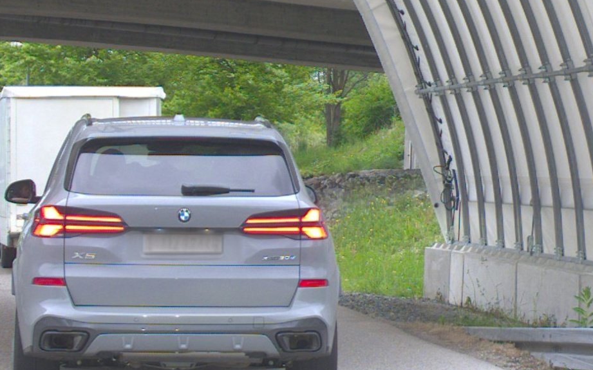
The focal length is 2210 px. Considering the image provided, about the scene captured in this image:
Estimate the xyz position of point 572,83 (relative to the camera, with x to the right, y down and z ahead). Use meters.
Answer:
(2.58, -0.94, 20.59)

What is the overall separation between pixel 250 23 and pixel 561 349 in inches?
1186

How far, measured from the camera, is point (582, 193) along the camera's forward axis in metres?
21.4

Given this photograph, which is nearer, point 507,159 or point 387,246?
point 507,159

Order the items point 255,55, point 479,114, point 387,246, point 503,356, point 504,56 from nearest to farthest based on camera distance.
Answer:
point 503,356, point 504,56, point 479,114, point 387,246, point 255,55

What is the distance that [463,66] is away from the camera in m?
24.5

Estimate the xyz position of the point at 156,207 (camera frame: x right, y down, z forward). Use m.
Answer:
(-0.80, 0.13, 12.60)

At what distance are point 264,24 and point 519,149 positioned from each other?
79.2 feet

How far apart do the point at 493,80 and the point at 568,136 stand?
7.31 ft

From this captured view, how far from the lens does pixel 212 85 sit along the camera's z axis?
2625 inches

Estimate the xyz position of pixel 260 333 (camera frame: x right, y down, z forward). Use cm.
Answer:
(-21, 84, 1259)

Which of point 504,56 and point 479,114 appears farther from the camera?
point 479,114

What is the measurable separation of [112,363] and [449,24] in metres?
12.1

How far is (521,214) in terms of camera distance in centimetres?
2365

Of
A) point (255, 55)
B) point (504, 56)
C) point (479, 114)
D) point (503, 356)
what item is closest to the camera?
point (503, 356)

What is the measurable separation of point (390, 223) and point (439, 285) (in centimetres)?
739

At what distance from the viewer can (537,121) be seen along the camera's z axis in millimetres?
22316

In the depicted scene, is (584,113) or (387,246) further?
(387,246)

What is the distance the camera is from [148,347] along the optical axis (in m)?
12.5

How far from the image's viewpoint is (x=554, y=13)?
20556mm

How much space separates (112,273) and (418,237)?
66.5ft

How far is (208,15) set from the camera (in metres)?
46.1

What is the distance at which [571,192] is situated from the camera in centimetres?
2145
